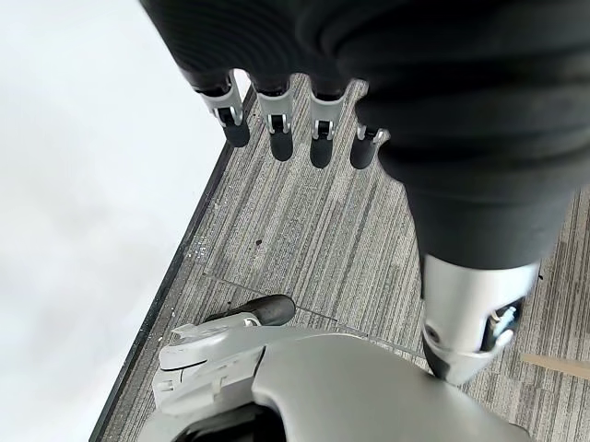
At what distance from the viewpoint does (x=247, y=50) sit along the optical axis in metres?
0.074

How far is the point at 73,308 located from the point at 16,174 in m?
0.201

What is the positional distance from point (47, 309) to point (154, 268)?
0.191 meters

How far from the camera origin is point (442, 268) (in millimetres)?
72

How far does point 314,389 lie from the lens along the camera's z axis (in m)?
0.095

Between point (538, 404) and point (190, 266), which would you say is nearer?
point (190, 266)

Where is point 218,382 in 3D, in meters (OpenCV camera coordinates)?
(-0.035, 0.062, 0.122)

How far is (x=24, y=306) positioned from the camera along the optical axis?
0.335 meters

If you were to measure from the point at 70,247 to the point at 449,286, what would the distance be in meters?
0.441

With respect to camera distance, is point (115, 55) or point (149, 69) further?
point (149, 69)

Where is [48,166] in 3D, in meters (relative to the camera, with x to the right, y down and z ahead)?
(-0.272, -0.077, 0.309)

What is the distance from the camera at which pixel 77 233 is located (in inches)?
14.50

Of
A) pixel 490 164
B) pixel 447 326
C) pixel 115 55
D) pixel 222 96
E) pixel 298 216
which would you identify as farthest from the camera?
pixel 298 216

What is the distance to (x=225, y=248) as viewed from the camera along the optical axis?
60.8 cm

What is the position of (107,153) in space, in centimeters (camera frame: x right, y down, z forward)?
(-24.7, -10.7, 36.7)

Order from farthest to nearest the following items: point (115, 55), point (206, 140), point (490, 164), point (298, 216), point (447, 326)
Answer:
point (298, 216), point (206, 140), point (115, 55), point (447, 326), point (490, 164)

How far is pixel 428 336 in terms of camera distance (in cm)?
8.5

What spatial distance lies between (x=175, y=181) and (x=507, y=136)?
21.33 inches

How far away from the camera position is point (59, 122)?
0.303m

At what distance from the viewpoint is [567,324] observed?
2.442ft

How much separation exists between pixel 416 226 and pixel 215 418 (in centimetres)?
10.4

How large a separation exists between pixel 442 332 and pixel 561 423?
96.6 cm

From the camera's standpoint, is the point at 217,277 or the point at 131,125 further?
the point at 217,277
